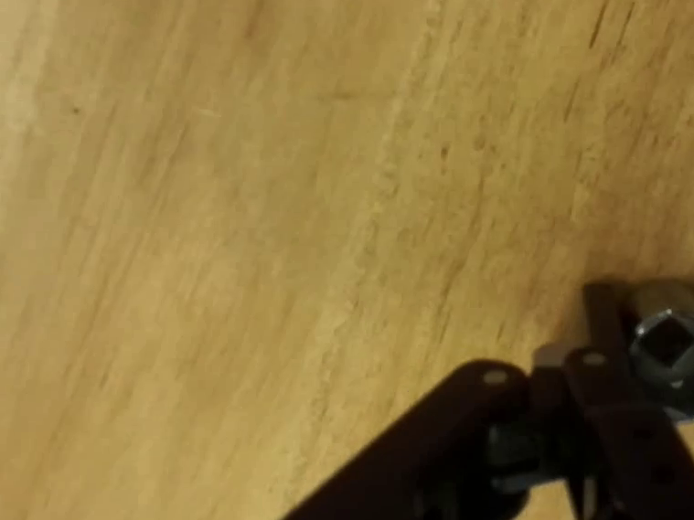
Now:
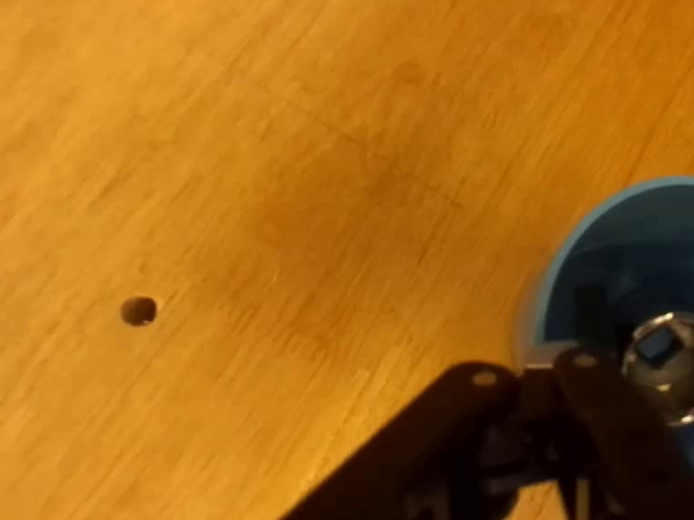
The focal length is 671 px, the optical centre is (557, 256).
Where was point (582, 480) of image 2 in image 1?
on the gripper
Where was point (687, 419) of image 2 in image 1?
moved
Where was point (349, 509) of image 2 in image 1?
on the gripper
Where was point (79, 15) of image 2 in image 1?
out of view
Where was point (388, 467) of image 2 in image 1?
on the gripper
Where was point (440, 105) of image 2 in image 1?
out of view
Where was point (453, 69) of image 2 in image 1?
out of view
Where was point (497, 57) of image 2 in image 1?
out of view
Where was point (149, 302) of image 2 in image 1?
out of view
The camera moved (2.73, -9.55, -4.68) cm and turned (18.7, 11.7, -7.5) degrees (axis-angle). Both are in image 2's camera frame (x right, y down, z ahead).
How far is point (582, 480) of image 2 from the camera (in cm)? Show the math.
In image 1: it moves with the camera, so can't triangulate
Depth ~ 10.9 cm
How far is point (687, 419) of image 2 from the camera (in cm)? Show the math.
In image 1: it moved, so can't triangulate
Depth ~ 16.3 cm
